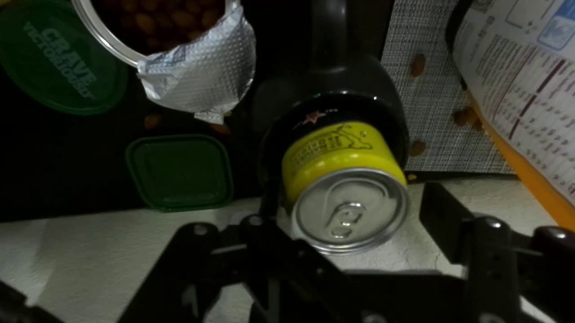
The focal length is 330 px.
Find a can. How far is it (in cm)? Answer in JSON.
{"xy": [342, 174], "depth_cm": 13.4}
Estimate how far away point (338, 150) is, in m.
0.141
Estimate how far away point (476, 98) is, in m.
0.226
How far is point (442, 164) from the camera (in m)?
0.331
